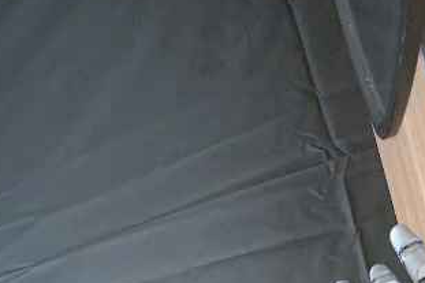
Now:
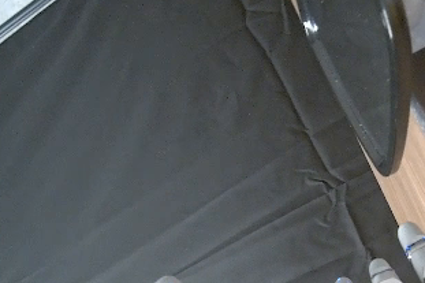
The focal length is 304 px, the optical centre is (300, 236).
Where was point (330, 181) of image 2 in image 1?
[331, 150]
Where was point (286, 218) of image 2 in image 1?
[280, 180]
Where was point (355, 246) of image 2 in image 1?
[346, 223]
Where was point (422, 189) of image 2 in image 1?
[424, 171]
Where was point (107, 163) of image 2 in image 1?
[102, 87]
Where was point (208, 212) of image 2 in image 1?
[200, 159]
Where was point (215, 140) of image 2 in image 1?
[219, 84]
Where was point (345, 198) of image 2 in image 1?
[344, 172]
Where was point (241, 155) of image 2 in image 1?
[243, 105]
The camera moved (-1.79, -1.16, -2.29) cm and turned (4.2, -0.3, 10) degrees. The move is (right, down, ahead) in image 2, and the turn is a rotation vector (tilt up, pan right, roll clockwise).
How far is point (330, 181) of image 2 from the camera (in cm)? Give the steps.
Same point in image 1: (331, 150)
Lens distortion: small, but non-square pixels can throw off triangulation
Estimated depth ≈ 55.4 cm
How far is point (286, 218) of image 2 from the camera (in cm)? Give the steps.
Same point in image 1: (280, 180)
Lens distortion: small, but non-square pixels can throw off triangulation
Estimated depth ≈ 55.9 cm
